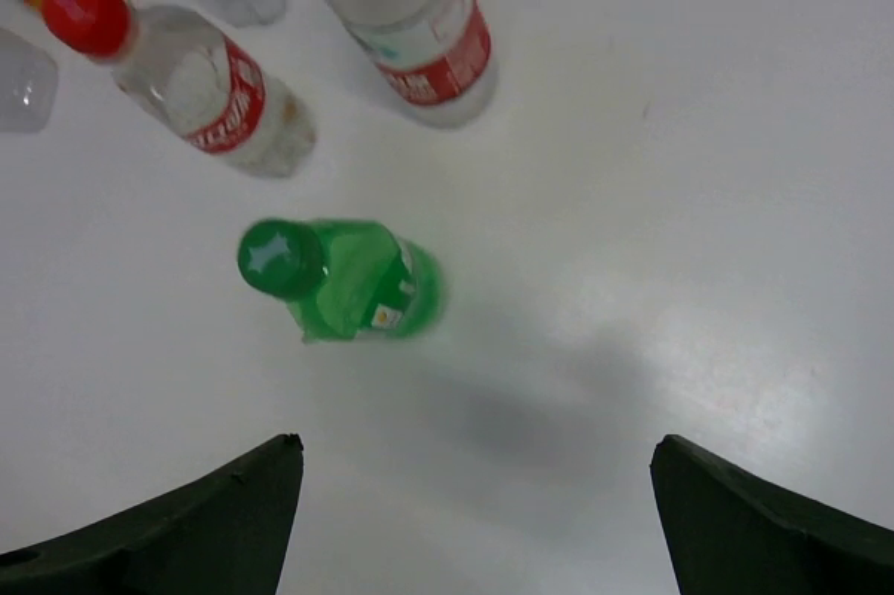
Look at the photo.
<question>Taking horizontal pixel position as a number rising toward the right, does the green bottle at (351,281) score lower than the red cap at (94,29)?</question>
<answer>No</answer>
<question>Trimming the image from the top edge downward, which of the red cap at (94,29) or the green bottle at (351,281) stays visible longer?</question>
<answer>The green bottle</answer>
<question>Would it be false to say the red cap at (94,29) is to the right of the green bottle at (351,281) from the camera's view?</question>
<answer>Yes</answer>
